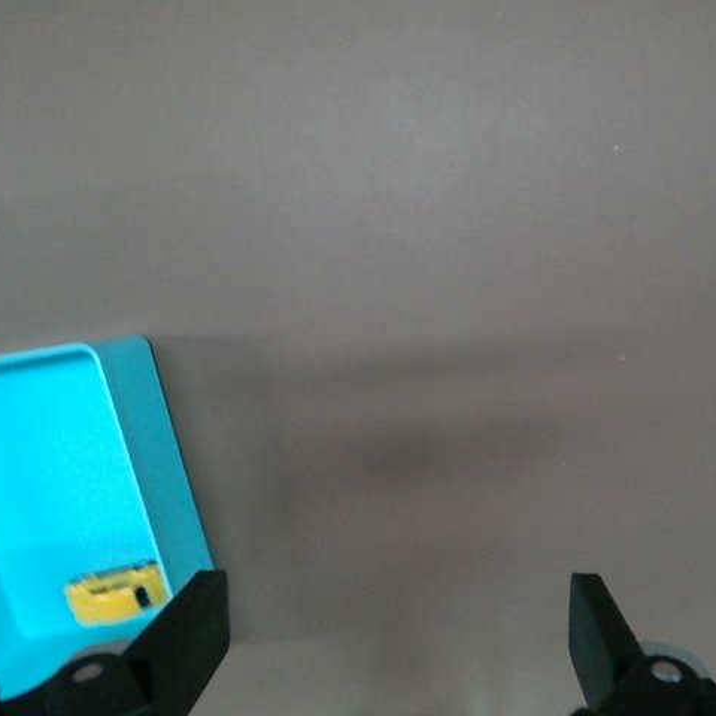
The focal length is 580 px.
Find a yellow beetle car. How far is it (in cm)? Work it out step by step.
Pixel: (112, 595)
Opposite edges: (111, 572), (122, 621)
Size in the image = √((122 - 111)² + (621 - 572)²) = 50 px
True size ≈ 5.0 cm
Depth = focal length × true size / size in the image = 580 × 5.0 / 50 = 58.0 cm
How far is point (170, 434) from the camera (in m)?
0.556
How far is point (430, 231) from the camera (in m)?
0.532
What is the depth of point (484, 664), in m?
0.644
